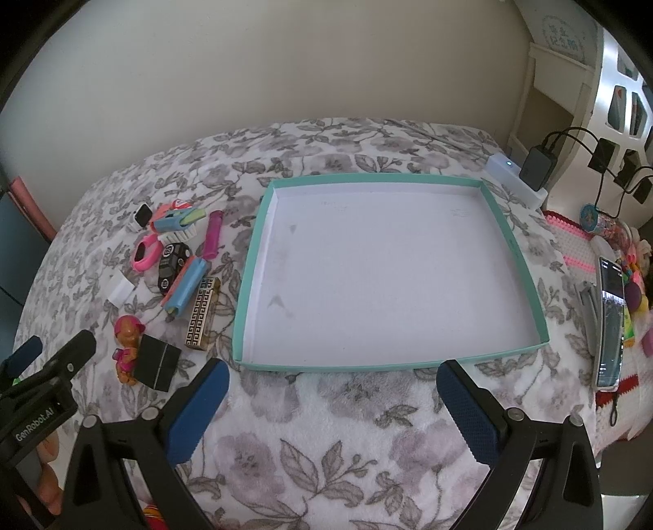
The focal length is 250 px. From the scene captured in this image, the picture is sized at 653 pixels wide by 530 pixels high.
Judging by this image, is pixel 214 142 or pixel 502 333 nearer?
pixel 502 333

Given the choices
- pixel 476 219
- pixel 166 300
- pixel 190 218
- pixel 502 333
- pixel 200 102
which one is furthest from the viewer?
pixel 200 102

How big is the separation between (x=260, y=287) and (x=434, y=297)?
17.7 centimetres

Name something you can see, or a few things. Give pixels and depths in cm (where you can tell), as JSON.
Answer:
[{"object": "phone", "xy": [609, 322]}, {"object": "teal-rimmed white tray", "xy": [526, 277], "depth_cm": 21.0}, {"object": "black charger", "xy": [157, 363], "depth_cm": 19.4}, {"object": "pink brick mat", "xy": [571, 240]}, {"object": "patterned gold bar", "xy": [201, 311], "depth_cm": 23.3}]

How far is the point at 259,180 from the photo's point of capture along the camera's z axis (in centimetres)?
35.3

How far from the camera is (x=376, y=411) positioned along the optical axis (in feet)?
0.619

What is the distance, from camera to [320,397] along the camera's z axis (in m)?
0.199

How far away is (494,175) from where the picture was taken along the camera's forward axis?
327 mm

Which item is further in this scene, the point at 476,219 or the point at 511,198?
the point at 511,198

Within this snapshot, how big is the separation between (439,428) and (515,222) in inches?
11.51

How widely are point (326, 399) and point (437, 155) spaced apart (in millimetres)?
401

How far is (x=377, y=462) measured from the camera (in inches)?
6.53

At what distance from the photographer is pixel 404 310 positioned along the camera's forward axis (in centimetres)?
22.9

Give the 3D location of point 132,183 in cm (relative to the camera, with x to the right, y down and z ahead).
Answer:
(-50.3, -26.3, 44.4)

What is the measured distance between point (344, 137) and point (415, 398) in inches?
16.91

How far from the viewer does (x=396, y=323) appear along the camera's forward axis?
0.224 m

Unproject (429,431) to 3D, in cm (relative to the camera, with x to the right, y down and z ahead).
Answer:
(8.3, 12.1, 17.4)

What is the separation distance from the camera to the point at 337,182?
0.993 ft
